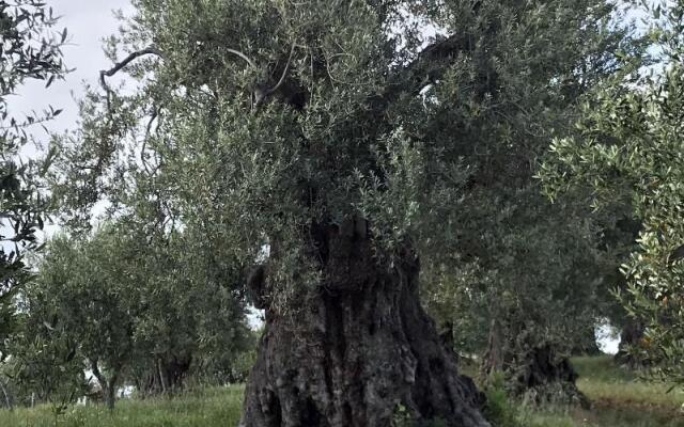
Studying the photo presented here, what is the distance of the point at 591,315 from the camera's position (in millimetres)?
27828

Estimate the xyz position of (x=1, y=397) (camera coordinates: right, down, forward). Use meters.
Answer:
(-13.43, 7.27, 27.44)

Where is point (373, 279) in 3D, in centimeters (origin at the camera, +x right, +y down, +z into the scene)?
(63, 131, 1388)

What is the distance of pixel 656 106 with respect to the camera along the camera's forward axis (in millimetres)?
8766

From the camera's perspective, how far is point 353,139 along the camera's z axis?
12.3 m

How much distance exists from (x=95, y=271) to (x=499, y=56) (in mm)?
11683

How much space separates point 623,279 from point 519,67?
23.9m

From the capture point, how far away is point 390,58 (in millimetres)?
13211

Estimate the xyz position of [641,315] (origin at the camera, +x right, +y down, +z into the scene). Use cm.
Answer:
(383, 130, 889)

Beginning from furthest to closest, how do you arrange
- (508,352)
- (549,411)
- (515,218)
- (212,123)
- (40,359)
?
1. (508,352)
2. (549,411)
3. (515,218)
4. (212,123)
5. (40,359)

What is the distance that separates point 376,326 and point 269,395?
8.83 feet

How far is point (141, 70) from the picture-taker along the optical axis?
1530 centimetres

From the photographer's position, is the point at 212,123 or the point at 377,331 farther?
the point at 377,331

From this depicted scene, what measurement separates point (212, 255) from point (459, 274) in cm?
623

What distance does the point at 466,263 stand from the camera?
15430 millimetres

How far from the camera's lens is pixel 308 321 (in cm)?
1373

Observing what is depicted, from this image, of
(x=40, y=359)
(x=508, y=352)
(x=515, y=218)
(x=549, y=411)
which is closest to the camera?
(x=40, y=359)

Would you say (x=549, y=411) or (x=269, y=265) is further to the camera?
(x=549, y=411)

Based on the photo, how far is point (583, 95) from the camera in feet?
43.5

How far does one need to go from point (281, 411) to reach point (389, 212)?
5692mm

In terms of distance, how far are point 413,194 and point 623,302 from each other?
352cm

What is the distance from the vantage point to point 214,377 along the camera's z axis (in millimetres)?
28234
